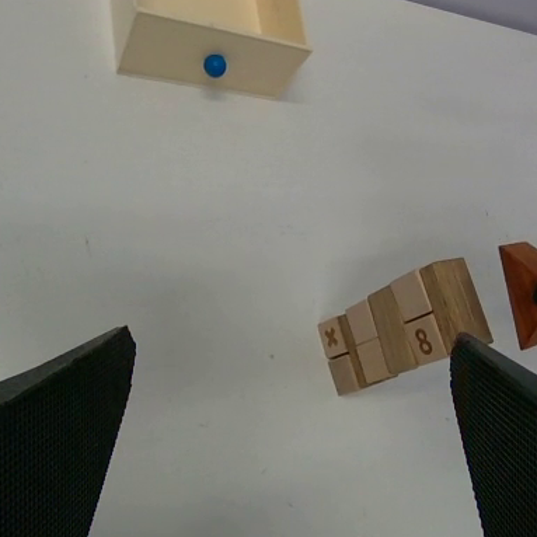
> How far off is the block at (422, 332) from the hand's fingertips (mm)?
231 mm.
